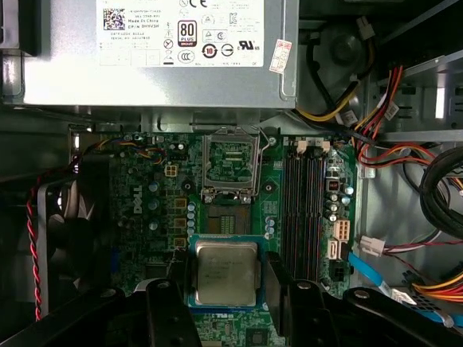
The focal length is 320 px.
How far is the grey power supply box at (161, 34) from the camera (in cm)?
14.9
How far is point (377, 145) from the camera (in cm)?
27.5
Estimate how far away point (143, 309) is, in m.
0.10
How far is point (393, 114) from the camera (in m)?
0.26
